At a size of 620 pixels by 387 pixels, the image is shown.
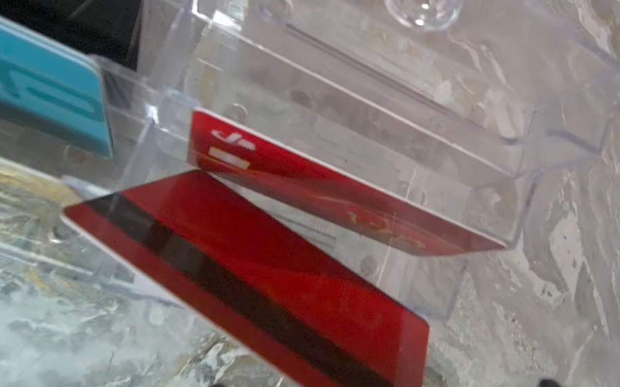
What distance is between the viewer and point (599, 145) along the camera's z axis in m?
0.214

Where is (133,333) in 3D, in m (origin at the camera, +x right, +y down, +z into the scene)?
(-0.059, 0.044, 0.176)

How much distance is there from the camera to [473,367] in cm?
20.2

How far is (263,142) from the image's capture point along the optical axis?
112mm

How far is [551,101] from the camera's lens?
0.209 metres

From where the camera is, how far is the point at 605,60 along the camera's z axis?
21.5 centimetres

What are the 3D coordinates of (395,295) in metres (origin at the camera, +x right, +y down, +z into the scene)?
(0.037, 0.039, 0.194)

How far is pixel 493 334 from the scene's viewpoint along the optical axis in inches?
8.04

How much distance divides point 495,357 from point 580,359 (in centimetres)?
4.9

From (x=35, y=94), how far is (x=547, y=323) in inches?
8.47

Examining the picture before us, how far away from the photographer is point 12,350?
16.9 cm

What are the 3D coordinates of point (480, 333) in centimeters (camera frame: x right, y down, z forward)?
(7.7, 5.8, 20.3)

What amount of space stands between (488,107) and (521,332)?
0.099 m

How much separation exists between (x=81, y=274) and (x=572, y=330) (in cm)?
21.1

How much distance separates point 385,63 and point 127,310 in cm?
13.0

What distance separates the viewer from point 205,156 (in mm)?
139

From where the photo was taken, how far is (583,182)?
0.702 feet
